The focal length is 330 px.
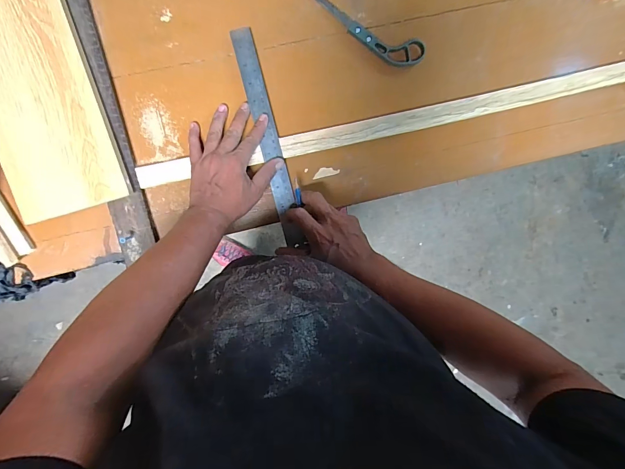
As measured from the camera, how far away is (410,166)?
1.691ft

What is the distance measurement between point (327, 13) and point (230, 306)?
431 millimetres

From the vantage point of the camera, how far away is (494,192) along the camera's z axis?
4.393ft

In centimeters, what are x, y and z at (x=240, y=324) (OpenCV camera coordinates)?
(-5.5, 6.9, 25.7)

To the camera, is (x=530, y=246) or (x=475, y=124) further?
(x=530, y=246)

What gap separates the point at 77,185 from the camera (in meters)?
0.450

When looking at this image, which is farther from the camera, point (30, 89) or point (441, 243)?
point (441, 243)

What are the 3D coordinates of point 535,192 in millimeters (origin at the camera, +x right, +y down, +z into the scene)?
(915, -173, 1343)

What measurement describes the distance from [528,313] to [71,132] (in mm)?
1659

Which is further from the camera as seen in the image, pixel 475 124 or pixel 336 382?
pixel 475 124

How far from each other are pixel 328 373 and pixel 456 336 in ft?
0.712

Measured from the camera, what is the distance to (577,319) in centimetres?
143.8

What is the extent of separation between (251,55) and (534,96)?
0.428 m

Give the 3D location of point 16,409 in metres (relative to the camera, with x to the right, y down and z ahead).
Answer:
(-0.198, 0.117, 0.227)

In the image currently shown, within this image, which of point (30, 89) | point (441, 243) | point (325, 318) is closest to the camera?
point (325, 318)

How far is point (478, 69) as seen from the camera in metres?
0.494

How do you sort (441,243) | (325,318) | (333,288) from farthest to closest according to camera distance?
(441,243), (333,288), (325,318)

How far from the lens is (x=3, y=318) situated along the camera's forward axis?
1204 millimetres

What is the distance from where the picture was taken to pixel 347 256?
45.3 cm

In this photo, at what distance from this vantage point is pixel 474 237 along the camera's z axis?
138.5cm

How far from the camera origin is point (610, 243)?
4.588 ft

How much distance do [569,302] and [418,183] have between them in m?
1.356

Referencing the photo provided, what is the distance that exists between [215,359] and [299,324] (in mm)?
65
